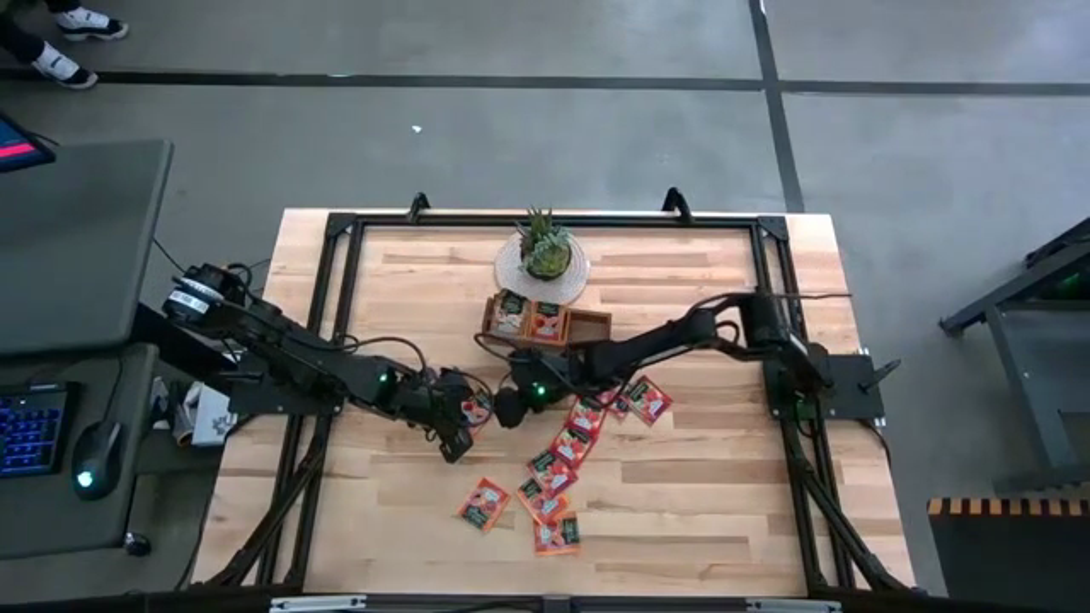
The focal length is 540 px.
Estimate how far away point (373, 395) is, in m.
0.80
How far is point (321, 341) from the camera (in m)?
0.74
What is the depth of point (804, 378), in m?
0.89
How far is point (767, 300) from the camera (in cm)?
72.4
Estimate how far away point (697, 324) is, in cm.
72.8
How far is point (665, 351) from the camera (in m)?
0.76
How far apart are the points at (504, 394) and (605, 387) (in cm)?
17.3
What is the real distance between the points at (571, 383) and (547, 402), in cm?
10.0
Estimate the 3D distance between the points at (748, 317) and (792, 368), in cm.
19.7
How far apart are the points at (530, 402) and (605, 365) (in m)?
0.18
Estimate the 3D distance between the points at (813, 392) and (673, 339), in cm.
33.2
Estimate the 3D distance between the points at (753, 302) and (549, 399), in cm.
36.7
